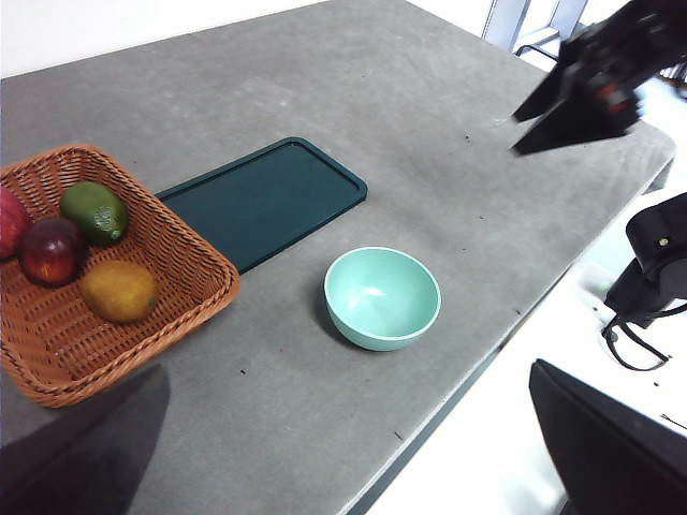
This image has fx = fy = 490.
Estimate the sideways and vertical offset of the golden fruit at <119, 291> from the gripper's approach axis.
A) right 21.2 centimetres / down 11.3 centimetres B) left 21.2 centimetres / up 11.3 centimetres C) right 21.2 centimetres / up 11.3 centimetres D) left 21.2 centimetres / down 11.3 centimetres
D) left 21.2 centimetres / down 11.3 centimetres

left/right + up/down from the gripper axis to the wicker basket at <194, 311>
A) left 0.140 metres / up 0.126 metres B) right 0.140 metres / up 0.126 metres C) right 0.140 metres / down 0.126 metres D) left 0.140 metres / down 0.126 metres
D) left 0.140 metres / down 0.126 metres

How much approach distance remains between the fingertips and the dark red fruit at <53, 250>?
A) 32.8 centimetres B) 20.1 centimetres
A) 32.8 centimetres

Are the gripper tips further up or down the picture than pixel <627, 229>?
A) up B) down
B) down

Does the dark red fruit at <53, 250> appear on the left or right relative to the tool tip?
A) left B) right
A) left

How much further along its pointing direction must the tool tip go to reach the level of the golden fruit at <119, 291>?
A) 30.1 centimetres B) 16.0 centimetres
A) 30.1 centimetres

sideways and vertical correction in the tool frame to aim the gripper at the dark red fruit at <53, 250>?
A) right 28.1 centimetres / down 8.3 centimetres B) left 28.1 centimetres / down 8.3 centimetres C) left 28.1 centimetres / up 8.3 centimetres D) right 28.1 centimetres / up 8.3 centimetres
B) left 28.1 centimetres / down 8.3 centimetres

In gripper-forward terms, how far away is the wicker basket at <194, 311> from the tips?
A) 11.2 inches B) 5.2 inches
A) 11.2 inches

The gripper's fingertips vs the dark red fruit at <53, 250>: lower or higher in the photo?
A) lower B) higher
A) lower

